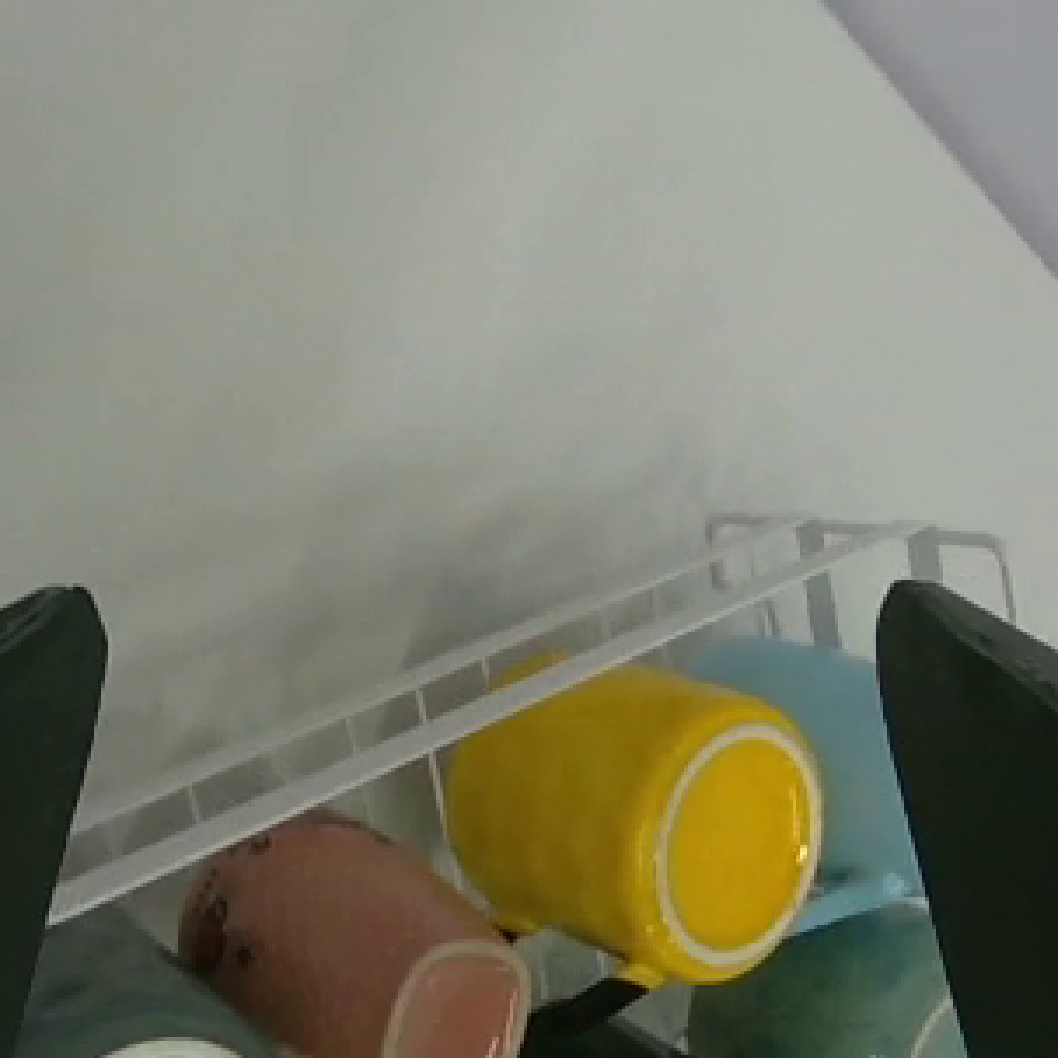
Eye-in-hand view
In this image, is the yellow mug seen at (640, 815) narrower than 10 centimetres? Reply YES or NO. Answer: YES
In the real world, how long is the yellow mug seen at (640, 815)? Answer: ~114 millimetres
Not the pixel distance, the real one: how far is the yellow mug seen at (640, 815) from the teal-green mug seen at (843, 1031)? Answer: ~139 millimetres
